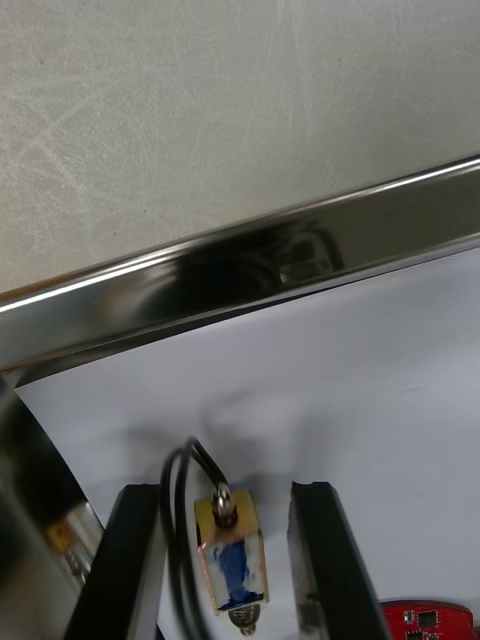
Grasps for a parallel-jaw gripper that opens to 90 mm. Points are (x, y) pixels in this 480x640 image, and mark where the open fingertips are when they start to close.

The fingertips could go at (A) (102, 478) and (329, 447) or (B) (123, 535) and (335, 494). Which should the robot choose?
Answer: B

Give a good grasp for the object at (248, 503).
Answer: [[171, 558], [304, 528]]

